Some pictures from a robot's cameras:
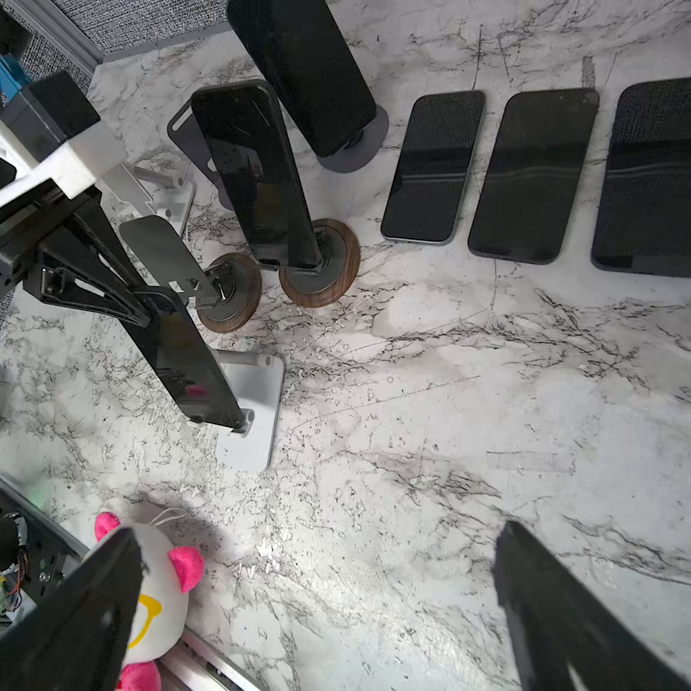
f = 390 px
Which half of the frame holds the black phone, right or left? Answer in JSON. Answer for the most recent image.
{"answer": "left"}
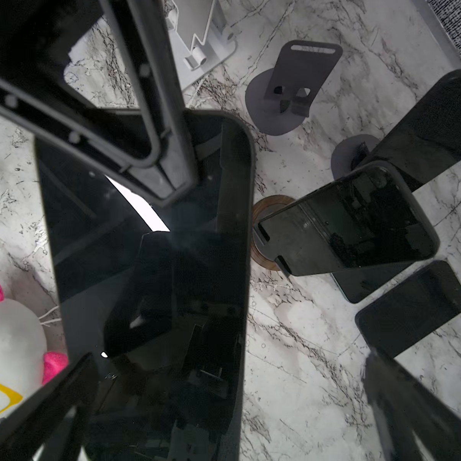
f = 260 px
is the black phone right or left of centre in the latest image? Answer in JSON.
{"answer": "right"}
